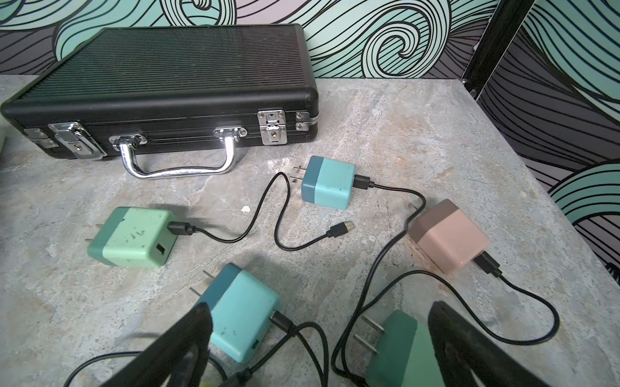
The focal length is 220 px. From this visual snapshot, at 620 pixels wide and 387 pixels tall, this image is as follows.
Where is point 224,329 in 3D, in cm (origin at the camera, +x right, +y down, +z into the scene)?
(-5.5, 7.8, 13.2)

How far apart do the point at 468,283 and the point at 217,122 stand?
27.4cm

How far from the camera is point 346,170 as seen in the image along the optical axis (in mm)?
216

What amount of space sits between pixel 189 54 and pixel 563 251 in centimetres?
44.6

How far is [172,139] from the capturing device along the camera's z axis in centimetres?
24.0

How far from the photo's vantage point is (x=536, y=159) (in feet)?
0.998

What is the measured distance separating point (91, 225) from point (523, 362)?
1.185 ft

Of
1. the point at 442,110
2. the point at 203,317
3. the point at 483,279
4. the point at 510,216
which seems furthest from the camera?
the point at 442,110

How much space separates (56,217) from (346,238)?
0.272 m

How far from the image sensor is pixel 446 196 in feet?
0.762

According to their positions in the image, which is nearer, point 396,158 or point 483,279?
point 483,279

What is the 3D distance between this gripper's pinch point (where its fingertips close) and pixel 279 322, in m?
0.061

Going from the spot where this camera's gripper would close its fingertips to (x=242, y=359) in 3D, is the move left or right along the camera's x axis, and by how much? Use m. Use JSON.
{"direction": "left", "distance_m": 0.043}

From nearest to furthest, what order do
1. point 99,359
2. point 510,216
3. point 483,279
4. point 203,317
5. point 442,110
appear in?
1. point 203,317
2. point 99,359
3. point 483,279
4. point 510,216
5. point 442,110

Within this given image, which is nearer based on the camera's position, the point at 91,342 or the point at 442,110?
the point at 91,342

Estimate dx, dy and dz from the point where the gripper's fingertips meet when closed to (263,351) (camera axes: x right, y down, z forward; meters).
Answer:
(-0.035, 0.051, 0.052)

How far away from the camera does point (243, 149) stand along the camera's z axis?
0.871ft

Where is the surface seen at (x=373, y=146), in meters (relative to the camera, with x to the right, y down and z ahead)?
(0.074, -0.053, 0.276)

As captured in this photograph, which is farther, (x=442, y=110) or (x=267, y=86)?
(x=442, y=110)

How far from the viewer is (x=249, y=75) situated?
0.806 ft

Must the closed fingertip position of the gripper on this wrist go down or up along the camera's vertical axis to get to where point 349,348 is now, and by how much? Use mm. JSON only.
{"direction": "down", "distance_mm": 50}

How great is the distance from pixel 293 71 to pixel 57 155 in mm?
274

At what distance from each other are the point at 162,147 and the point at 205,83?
0.281ft

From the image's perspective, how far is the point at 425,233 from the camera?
0.591 ft

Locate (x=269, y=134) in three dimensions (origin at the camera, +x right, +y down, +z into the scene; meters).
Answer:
(-0.051, -0.059, 0.242)

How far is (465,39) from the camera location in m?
0.381

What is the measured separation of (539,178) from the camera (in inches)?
11.81
